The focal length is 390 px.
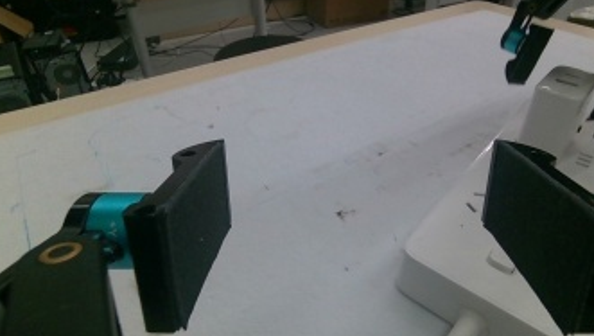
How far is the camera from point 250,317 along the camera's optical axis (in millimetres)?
201

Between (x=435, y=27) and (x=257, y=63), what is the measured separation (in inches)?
10.71

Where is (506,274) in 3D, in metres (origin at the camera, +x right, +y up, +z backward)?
(0.099, -0.050, -0.177)

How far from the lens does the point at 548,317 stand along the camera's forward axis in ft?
0.520

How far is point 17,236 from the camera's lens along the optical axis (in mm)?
254

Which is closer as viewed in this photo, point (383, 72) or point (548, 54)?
point (383, 72)

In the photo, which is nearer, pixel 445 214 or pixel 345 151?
pixel 445 214

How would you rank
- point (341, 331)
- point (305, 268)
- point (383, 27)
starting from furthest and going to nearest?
point (383, 27)
point (305, 268)
point (341, 331)

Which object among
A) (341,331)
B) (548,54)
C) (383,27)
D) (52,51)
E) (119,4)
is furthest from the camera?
(119,4)

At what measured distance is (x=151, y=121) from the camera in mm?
362

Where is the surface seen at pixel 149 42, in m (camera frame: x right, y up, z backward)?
(-0.866, 0.744, -2.350)

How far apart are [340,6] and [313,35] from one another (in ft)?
0.999

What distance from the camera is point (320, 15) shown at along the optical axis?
2.657 metres

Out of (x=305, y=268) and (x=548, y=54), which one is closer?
(x=305, y=268)

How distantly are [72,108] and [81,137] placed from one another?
0.074 m

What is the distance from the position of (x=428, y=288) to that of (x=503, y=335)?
0.038 metres

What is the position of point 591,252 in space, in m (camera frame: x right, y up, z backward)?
(0.053, -0.015, -0.067)

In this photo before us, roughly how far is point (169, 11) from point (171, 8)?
18 millimetres

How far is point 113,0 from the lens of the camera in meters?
2.460

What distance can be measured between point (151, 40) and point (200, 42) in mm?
277

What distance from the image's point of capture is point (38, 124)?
1.205ft

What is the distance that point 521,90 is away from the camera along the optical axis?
0.386 meters

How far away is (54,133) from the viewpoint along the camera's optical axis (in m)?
0.351
